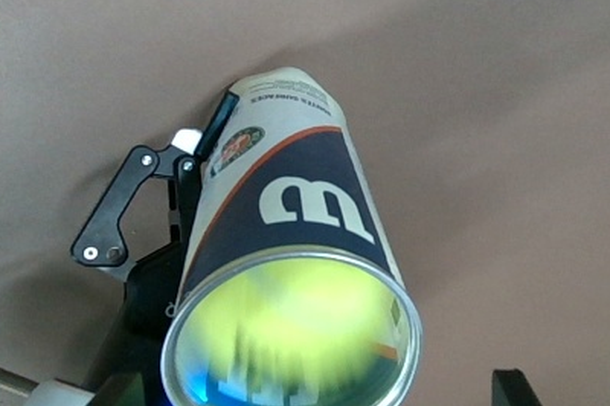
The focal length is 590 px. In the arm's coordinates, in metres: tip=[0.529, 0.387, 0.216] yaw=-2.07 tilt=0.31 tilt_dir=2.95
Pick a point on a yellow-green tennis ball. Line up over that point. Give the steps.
Yellow-green tennis ball: at (287, 339)
Spot straight below the gripper: (317, 343)
Offset right in the picture ≈ -0.009 m
Offset up in the picture ≈ 0.002 m
Picture right, in the arm's axes = (cos(yaw), sin(yaw)) = (cos(-2.07), sin(-2.07)) = (-0.479, -0.878)
Picture up, in the arm's axes = (-sin(yaw), cos(yaw)) = (0.878, -0.479)
Move = offset right * picture right + offset up * picture up = -0.009 * (-0.479, -0.878) + 0.002 * (0.878, -0.479) = (0.006, 0.007) m
Target = tip + move = (0.529, 0.387) + (0.006, 0.007) = (0.535, 0.394) m
Length of the move = sqrt(0.006^2 + 0.007^2) = 0.009 m
Lined up already (within 0.02 m)? 0.009 < 0.02, so yes
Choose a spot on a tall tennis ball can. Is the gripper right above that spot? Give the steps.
Tall tennis ball can: at (295, 202)
Spot straight below the gripper: (317, 343)
Offset right in the picture ≈ -0.004 m
Offset up in the picture ≈ 0.037 m
Picture right, in the arm's axes = (cos(yaw), sin(yaw)) = (cos(-2.07), sin(-2.07)) = (-0.479, -0.878)
Picture up, in the arm's axes = (-sin(yaw), cos(yaw)) = (0.878, -0.479)
Move = offset right * picture right + offset up * picture up = -0.004 * (-0.479, -0.878) + 0.037 * (0.878, -0.479) = (0.034, -0.014) m
Target = tip + move = (0.529, 0.387) + (0.034, -0.014) = (0.563, 0.373) m
Length of the move = sqrt(0.034^2 + (-0.014)^2) = 0.037 m
Lined up (within 0.02 m)? 0.037 >= 0.02, so no
